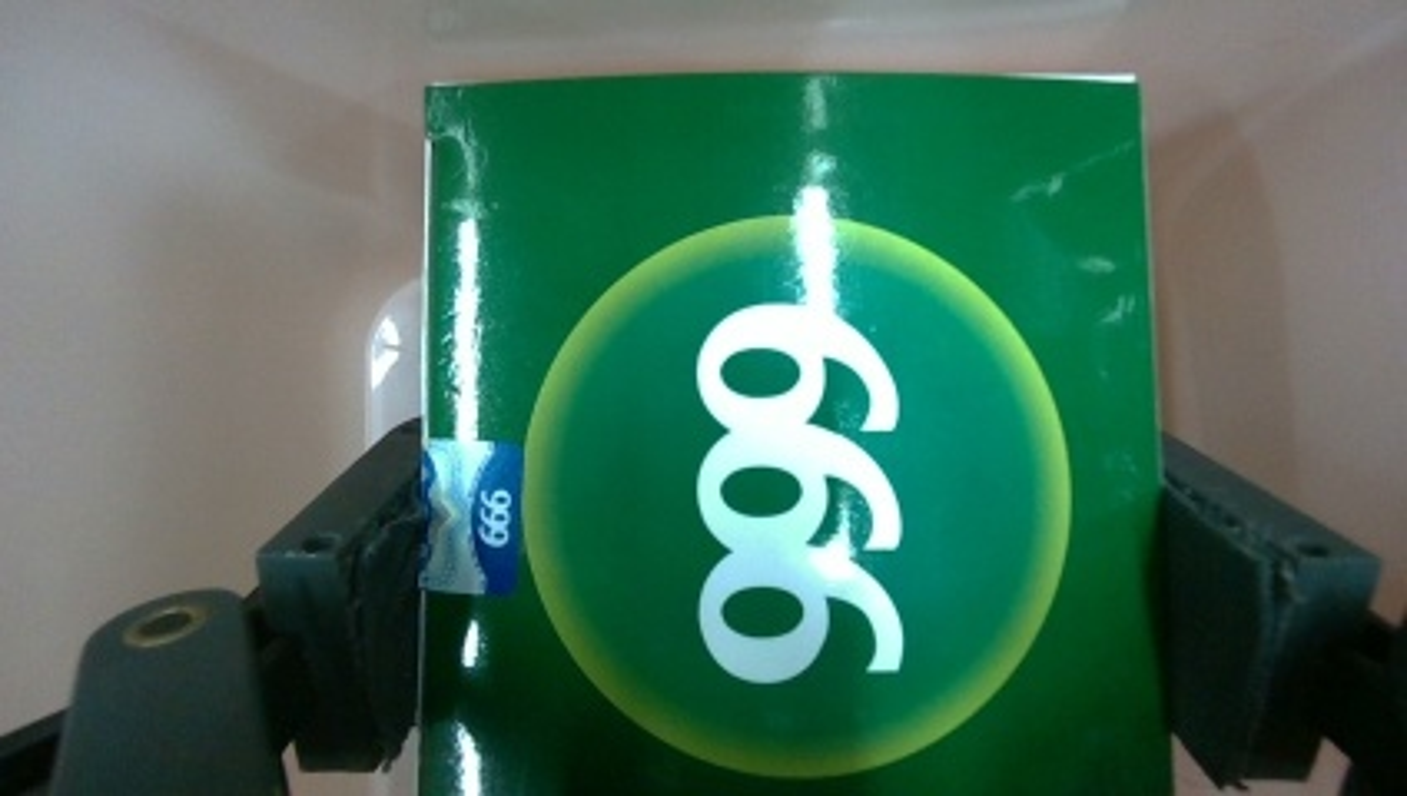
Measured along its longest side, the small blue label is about 0.6 inches.
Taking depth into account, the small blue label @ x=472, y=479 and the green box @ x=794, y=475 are 1.3 inches apart.
